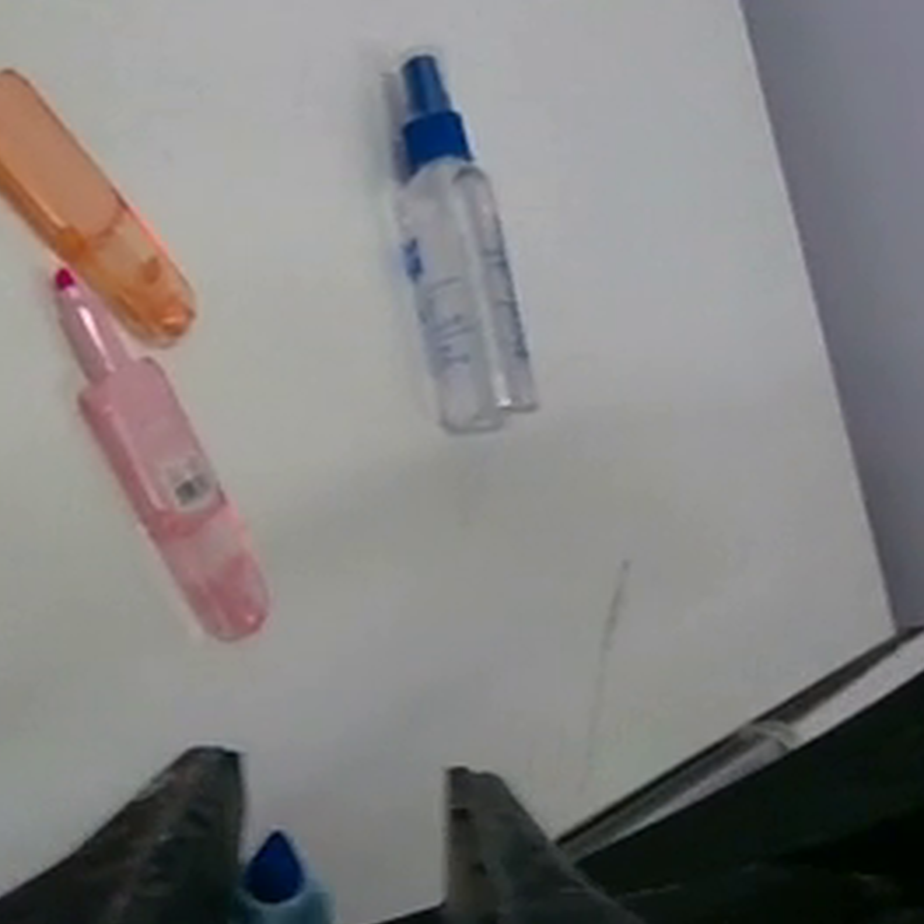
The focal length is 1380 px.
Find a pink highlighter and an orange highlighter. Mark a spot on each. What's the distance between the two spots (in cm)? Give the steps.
Pink highlighter: pixel (131, 407), depth: about 38.2 cm
Orange highlighter: pixel (8, 127), depth: about 36.4 cm
Offset in the image plane: about 7.8 cm
Depth offset = 38.2 - 36.4 = 1.8 cm
Total distance = sqrt(offset in the image plane^2 + depth offset^2) = sqrt(7.8^2 + 1.8^2) = 8.0 cm
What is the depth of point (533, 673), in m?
0.503
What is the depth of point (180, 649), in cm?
39.5
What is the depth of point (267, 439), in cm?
42.9
